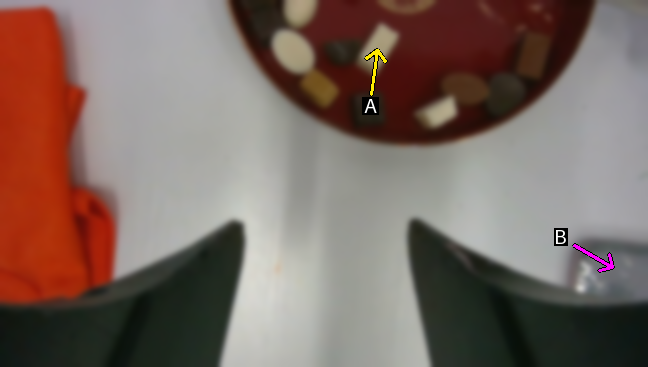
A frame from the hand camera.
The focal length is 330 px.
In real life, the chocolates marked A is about 37 millimeters long.
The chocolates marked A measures 20 millimeters across.
